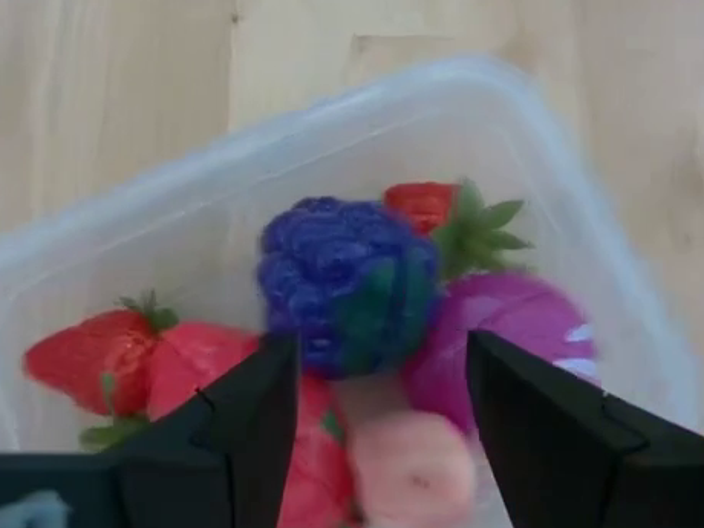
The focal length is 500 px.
(1) Is the spot at [29, 71] in excess of 100 millimeters from the lens?
[A] No [B] Yes
Solution: [B]
(2) Say how far the spot at [242, 94] is from the spot at [271, 490].
[A] 89 millimeters [B] 155 millimeters
Solution: [B]
(3) I'm trying to tell which is farther from the camera, the spot at [118, 37] or the spot at [430, 447].
[A] the spot at [118, 37] [B] the spot at [430, 447]
Solution: [A]
(4) How far is the spot at [271, 490] from where the picture was taken?
[A] 80 millimeters [B] 167 millimeters
Solution: [A]
(5) Where along the depth axis is the spot at [28, 231], counting from the camera?
[A] 654 millimeters [B] 336 millimeters [C] 1275 millimeters [D] 172 millimeters
Solution: [D]
(6) So how far away from us is the spot at [242, 94] in this picture?
[A] 191 millimeters [B] 279 millimeters
Solution: [A]
(7) From the camera, how far is the spot at [638, 19]?
[A] 215 millimeters [B] 454 millimeters
Solution: [A]
